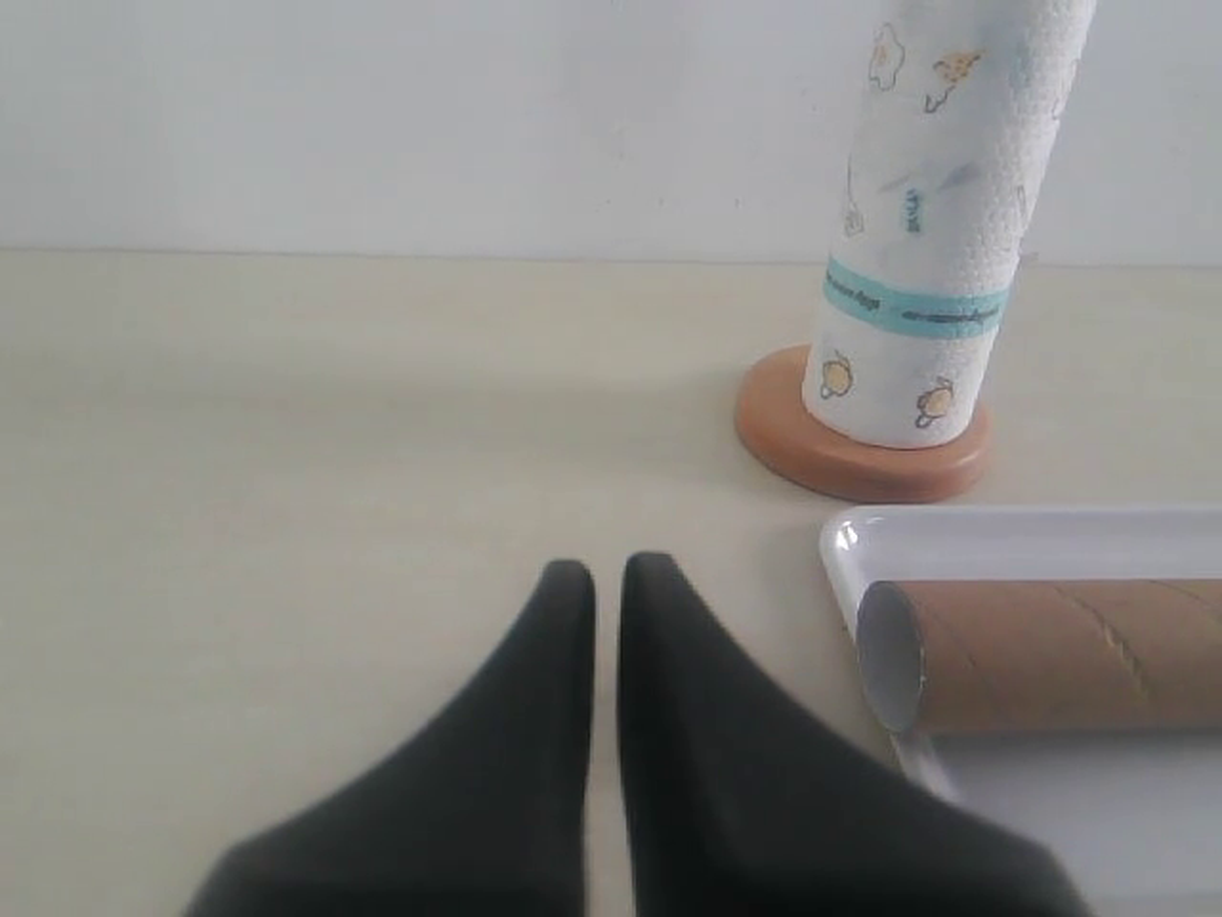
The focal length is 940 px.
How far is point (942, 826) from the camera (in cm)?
6.1
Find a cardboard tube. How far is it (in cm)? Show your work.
Position in the image: (1104, 654)
Opposite edges: (1039, 582), (1040, 731)
Size in the image = √((1040 - 1039)² + (731 - 582)²) = 149 px
True size ≈ 4.8 cm
Distance = focal length × true size / size in the image = 940 × 4.8 / 149 = 30.3 cm
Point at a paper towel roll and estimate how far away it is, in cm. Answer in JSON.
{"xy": [969, 81], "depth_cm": 34.0}
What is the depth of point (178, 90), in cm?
60.4
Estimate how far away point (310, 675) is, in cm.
34.6
